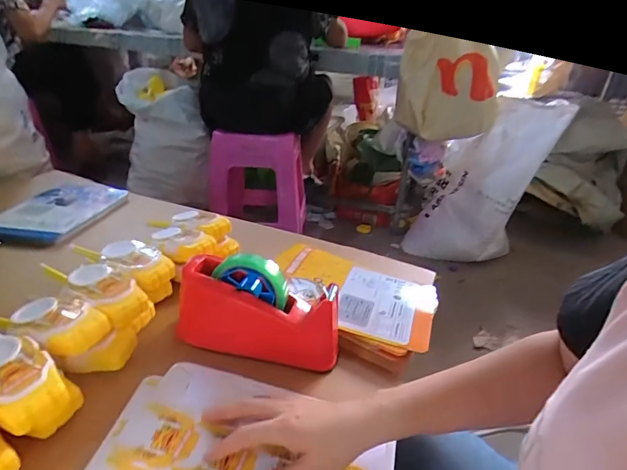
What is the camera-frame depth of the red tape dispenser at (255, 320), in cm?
49.7
